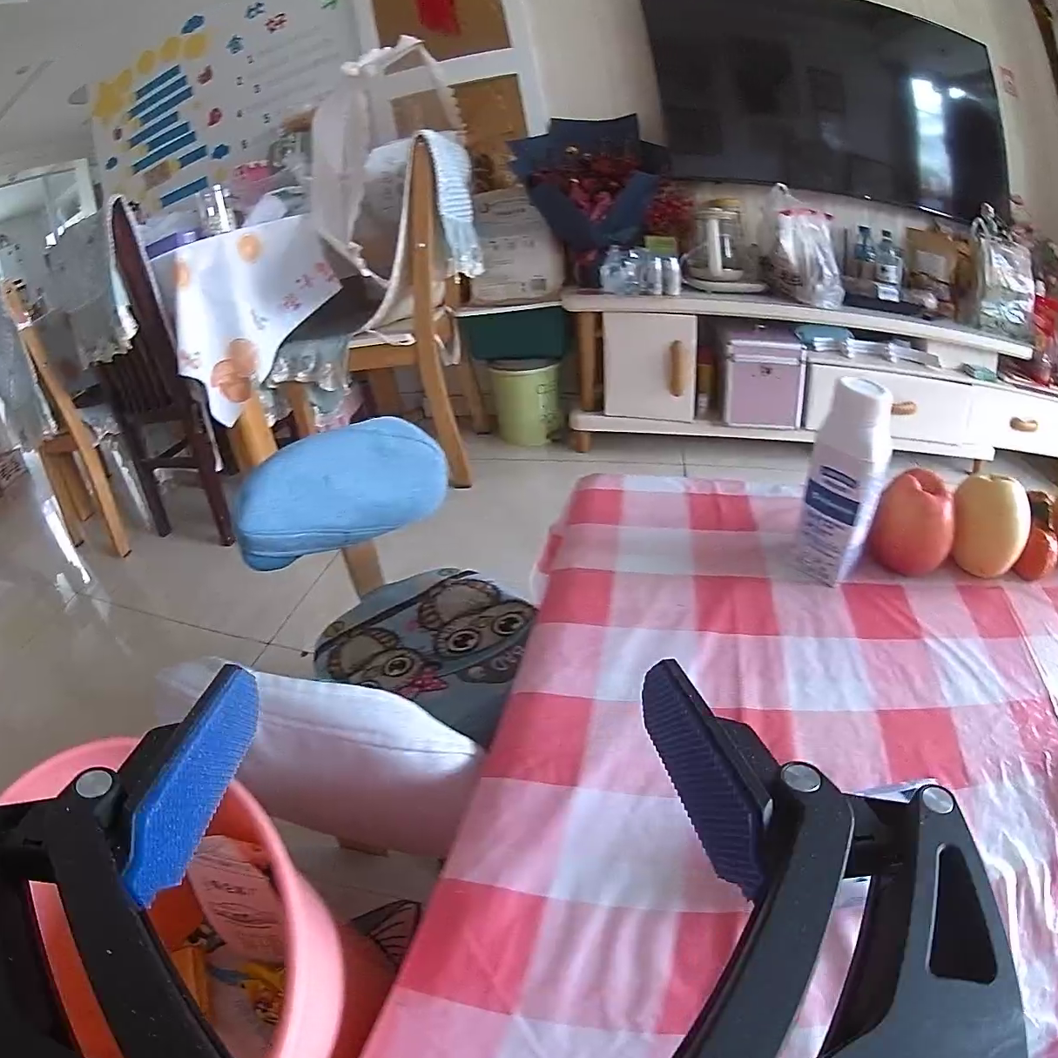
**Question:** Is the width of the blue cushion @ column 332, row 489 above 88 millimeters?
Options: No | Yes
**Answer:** Yes

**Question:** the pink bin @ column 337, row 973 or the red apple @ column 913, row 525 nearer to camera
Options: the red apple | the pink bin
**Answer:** the pink bin

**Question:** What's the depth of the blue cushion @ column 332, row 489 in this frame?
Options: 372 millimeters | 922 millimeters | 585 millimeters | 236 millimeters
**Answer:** 585 millimeters

